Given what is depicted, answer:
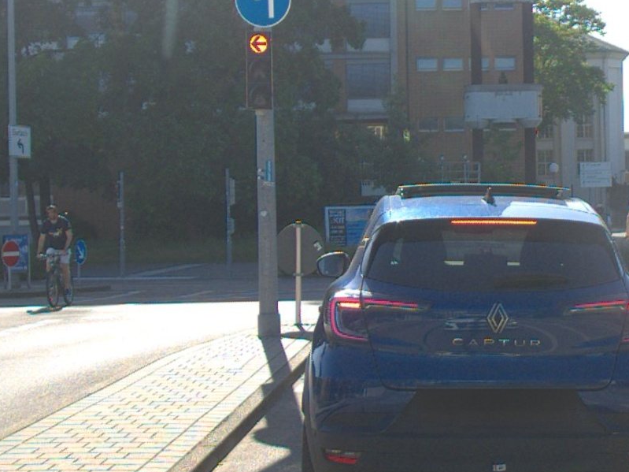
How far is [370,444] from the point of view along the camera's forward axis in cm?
558

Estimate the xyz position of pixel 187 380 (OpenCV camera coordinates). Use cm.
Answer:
(-101, 112, 1061)

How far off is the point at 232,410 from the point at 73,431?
1179 mm

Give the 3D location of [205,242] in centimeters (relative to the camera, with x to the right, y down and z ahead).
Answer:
(-476, 25, 5736)

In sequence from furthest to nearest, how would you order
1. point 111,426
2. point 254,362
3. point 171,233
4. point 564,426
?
point 171,233 → point 254,362 → point 111,426 → point 564,426

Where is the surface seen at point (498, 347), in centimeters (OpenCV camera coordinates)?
(81, 47, 558)

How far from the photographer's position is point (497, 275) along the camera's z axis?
5.67 metres

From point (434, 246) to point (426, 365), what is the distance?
527mm

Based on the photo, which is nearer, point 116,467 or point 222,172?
point 116,467

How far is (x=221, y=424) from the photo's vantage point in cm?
831

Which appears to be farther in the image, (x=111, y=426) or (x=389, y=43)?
(x=389, y=43)

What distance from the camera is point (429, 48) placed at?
3111 inches

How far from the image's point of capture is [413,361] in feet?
18.3

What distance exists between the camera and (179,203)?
190 ft

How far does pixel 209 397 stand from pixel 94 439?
5.48 ft

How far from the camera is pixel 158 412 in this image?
890cm

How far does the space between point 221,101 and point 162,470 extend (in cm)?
4902

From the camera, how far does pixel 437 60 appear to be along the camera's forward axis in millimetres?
79107

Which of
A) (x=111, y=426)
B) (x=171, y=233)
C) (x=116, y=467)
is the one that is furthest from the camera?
(x=171, y=233)

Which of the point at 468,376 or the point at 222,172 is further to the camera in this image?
the point at 222,172

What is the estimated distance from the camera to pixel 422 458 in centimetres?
555

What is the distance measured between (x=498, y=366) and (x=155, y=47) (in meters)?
46.7

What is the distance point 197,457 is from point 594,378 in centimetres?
268
